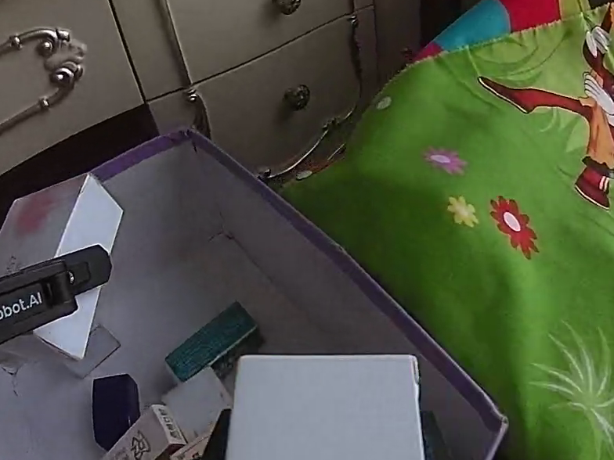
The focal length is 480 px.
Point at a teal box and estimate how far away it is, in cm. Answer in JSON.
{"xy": [216, 343], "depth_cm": 31.8}
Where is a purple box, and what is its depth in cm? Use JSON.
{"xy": [322, 256], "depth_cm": 26.1}
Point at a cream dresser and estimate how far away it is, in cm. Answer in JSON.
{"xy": [243, 6], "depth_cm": 36.5}
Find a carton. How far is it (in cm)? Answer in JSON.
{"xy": [63, 225], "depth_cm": 18.9}
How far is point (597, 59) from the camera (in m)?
0.316
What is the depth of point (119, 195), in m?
0.335
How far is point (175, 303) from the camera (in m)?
0.375
